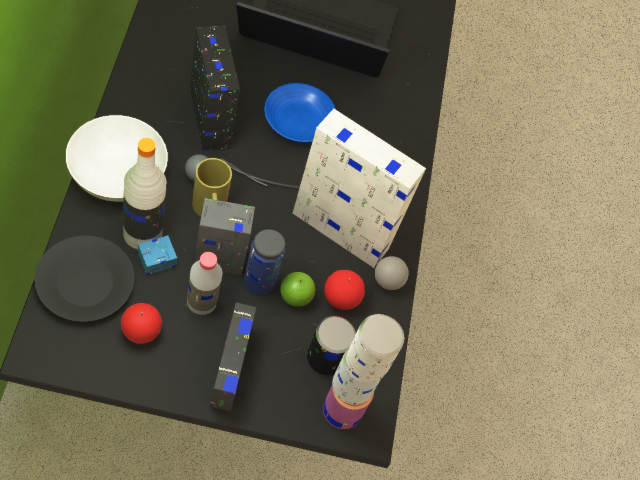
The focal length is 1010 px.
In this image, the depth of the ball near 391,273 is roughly 6.5 feet.
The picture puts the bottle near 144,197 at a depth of 5.9 feet.
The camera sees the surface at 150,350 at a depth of 6.1 feet.
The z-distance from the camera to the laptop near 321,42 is 7.1 feet.
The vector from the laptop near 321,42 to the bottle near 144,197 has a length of 1.9 feet.
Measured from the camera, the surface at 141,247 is 6.3 feet away.
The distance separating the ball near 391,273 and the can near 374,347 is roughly 1.3 feet.
